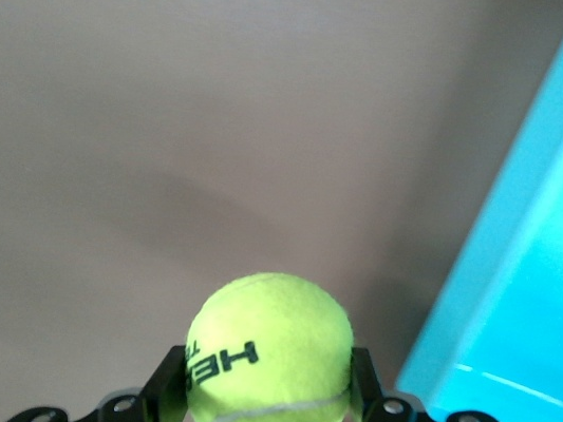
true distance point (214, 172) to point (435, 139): 15.8 centimetres
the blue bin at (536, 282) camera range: 27.9 centimetres
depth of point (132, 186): 32.5 centimetres
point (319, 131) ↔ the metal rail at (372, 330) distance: no metal rail in this image
